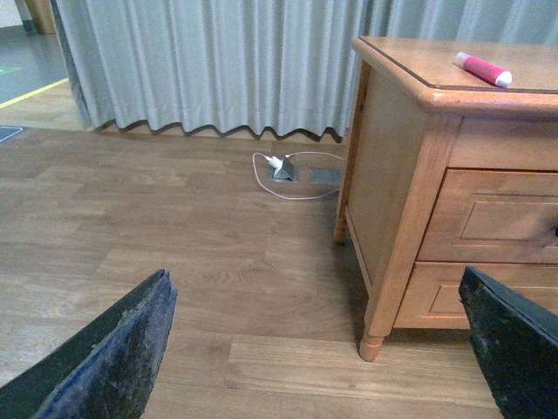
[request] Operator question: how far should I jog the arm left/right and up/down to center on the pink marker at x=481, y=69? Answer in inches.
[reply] 8.8 to the right; 0.5 up
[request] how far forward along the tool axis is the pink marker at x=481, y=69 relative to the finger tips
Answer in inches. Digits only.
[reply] 13.6
